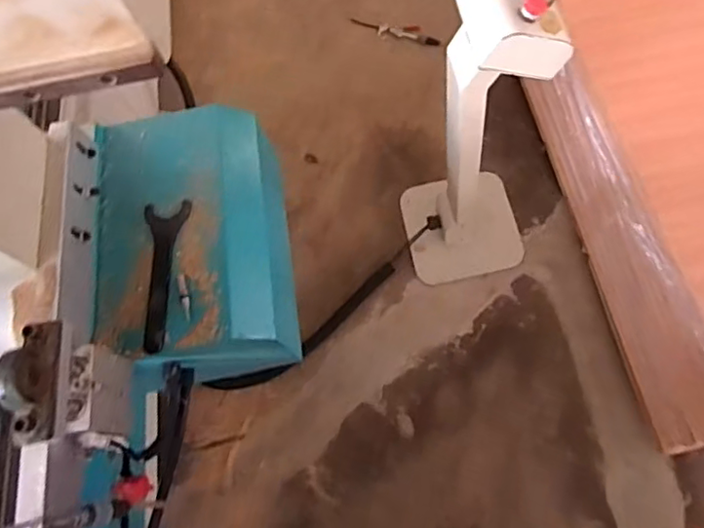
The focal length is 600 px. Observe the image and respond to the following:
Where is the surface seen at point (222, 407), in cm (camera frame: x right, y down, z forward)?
(-32.6, 35.9, 166.0)

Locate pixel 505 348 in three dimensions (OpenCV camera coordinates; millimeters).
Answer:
(406, 215, 1604)

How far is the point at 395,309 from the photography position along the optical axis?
1.67m

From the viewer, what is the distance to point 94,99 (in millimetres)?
1378

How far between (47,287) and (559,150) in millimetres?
1320

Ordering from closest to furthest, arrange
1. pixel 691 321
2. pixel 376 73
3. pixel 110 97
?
pixel 691 321, pixel 110 97, pixel 376 73

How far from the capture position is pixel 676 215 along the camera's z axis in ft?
5.18

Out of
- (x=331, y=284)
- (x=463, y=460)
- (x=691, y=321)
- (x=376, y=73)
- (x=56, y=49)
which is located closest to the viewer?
(x=56, y=49)

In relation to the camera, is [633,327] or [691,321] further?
[633,327]

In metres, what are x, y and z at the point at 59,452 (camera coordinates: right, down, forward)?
(-0.329, 0.209, 0.756)

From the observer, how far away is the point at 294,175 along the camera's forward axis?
1.85m

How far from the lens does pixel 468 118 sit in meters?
1.08

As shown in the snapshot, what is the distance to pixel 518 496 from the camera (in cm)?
146.8

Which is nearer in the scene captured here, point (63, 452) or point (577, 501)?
point (63, 452)

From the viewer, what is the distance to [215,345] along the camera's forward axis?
900mm

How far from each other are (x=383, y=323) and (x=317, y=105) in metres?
0.76

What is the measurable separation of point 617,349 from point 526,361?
0.24 metres

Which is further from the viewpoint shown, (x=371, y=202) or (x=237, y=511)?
(x=371, y=202)

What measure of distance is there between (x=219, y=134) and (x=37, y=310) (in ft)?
1.25

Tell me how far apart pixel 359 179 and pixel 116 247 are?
3.142 ft

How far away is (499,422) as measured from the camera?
5.083 feet

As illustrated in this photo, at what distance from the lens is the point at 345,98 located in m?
1.92

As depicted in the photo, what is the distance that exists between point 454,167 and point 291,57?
944 mm
